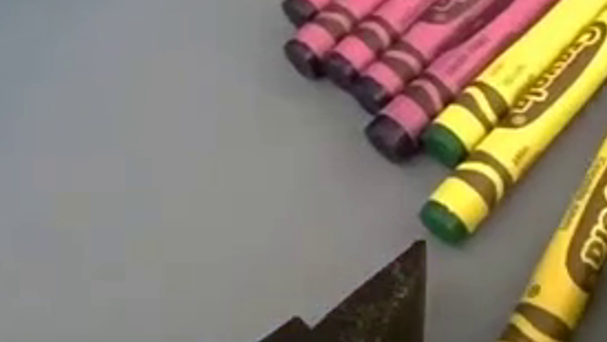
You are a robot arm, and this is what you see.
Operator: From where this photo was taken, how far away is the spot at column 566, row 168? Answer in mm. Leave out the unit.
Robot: 113
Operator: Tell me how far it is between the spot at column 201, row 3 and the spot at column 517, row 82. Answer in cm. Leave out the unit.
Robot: 7.3
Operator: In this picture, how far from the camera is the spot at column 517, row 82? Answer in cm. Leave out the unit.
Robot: 11.7
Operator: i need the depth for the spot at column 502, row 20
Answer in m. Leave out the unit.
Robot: 0.126
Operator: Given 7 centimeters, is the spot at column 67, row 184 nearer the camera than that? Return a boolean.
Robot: false
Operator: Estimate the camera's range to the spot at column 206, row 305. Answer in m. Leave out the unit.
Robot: 0.120
